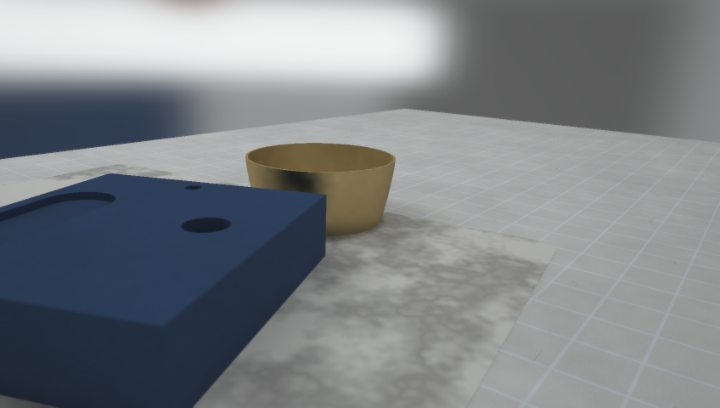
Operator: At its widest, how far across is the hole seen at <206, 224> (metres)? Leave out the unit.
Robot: 0.020
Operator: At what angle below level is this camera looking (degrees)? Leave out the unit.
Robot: 16
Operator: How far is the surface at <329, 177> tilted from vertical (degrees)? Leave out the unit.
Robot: 3
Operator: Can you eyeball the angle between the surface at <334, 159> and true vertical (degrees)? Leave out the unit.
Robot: 9
